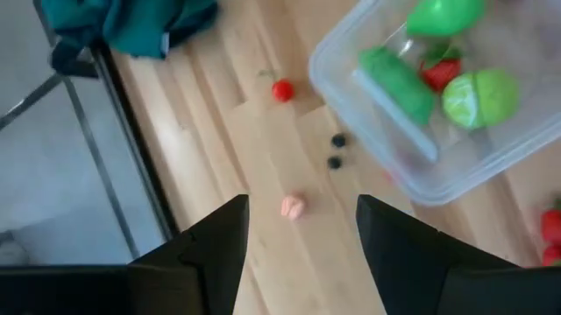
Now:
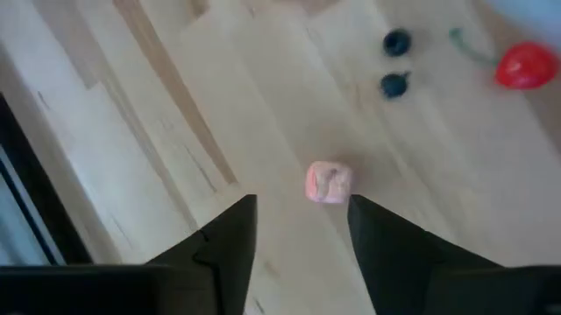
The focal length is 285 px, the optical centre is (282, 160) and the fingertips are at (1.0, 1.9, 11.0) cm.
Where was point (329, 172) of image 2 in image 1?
[292, 203]
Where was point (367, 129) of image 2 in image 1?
[320, 182]
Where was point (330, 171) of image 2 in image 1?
[292, 202]
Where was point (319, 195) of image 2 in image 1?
[285, 214]
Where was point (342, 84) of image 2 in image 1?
[310, 156]
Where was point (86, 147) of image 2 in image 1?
[177, 160]
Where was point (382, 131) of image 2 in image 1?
[327, 185]
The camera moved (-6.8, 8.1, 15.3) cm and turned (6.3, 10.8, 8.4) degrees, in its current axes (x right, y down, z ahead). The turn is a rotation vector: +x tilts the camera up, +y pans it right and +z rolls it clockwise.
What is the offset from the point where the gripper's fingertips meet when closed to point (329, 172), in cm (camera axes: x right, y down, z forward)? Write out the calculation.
In image 1: (292, 203)
Lens distortion: small
Corrected for the turn = (292, 203) rotated by (-6.3, -10.8, -8.4) degrees = (246, 238)
Shift in x = 246 - 329 = -83 px
Pixels from centre = 246 - 282 = -36 px
Depth = (focal length * move right - pixels from centre * move ahead) / shift = (285 * (-6.8) - (-36) * 15.3) / (-83) = (-1938 - (-550.8)) / (-83) = -1387.2 / (-83) = 16.7 cm
Right of the camera = (x - centre x) * depth / focal length = (329 - 282) * 16.7 / 285 = 2.8 cm
Down from the camera = (y - centre y) * depth / focal length = (172 - 160) * 16.7 / 285 = 0.7 cm
From the fingertips = (right, down, depth) - fingertips = (2.8, 0.7, 16.7) - (1.0, 1.9, 11.0) = (1.8, -1.2, 5.7) cm
Is that point where the fingertips would close? no
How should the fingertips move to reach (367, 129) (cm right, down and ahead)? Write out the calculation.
In image 1: (320, 182)
Lens distortion: small
Corrected for the turn = (320, 182) rotated by (-6.3, -10.8, -8.4) degrees = (271, 212)
Shift in x = 271 - 367 = -96 px
Pixels from centre = 271 - 282 = -11 px
Depth = (focal length * move right - pixels from centre * move ahead) / shift = (285 * (-6.8) - (-11) * 15.3) / (-96) = (-1938 - (-168.3)) / (-96) = -1769.7 / (-96) = 18.4 cm
Right of the camera = (x - centre x) * depth / focal length = (367 - 282) * 18.4 / 285 = 5.5 cm
Down from the camera = (y - centre y) * depth / focal length = (129 - 160) * 18.4 / 285 = -2.0 cm
From the fingertips = (right, down, depth) - fingertips = (5.5, -2.0, 18.4) - (1.0, 1.9, 11.0) = (4.5, -3.9, 7.4) cm
Is that point where the fingertips would close? no
